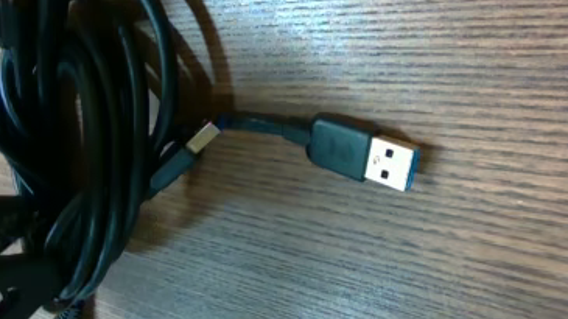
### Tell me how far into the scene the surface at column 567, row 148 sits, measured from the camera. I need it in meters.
around 0.117 m

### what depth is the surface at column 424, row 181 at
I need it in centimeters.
around 13.8 cm

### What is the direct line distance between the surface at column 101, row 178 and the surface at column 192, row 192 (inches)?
around 1.4 in

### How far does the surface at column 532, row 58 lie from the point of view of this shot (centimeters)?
around 11.7 cm

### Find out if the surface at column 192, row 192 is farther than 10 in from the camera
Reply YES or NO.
NO

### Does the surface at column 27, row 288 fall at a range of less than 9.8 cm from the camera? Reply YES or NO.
NO

